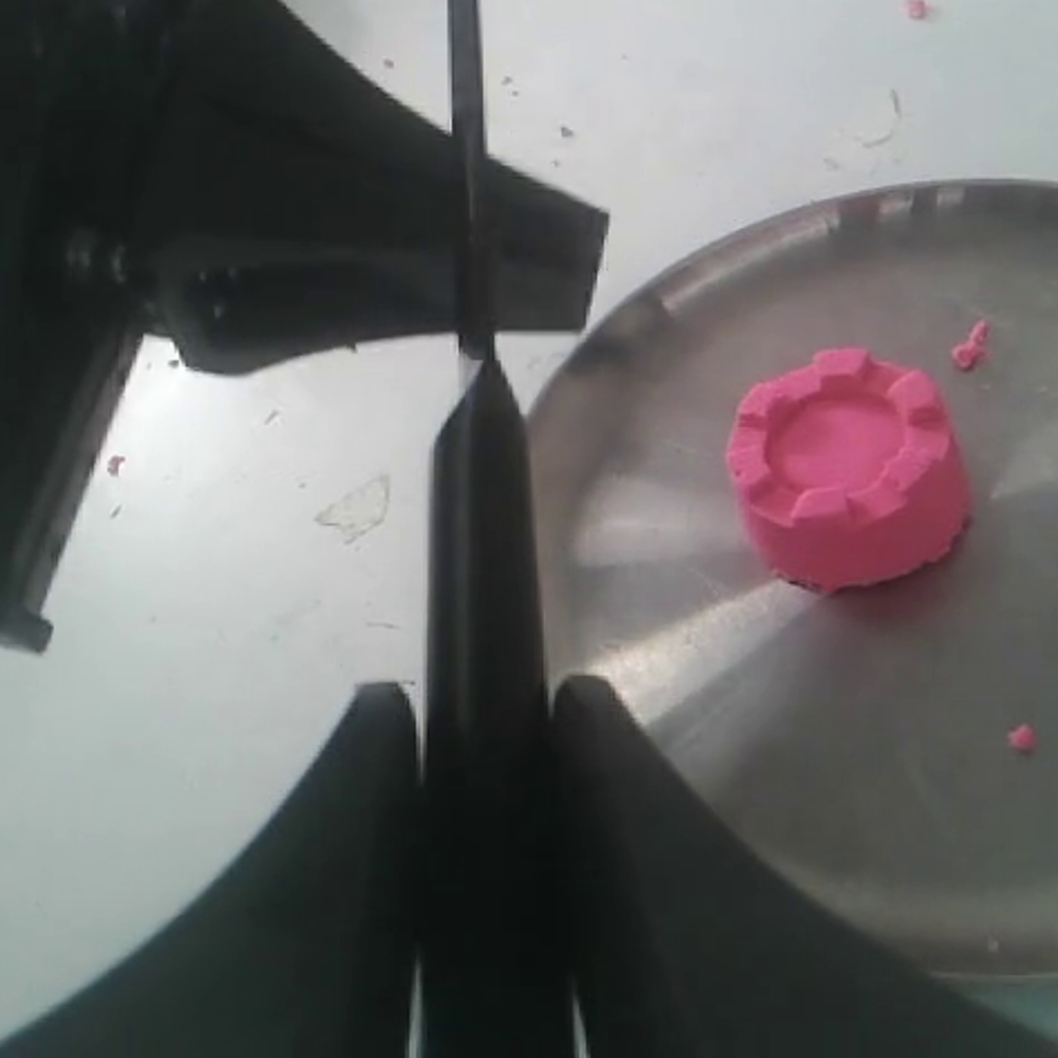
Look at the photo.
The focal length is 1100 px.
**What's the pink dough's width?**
A gripper closing on the pink dough needs an opening of about 63 mm.

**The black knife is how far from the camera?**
Looking through the camera, the black knife is about 119 mm away.

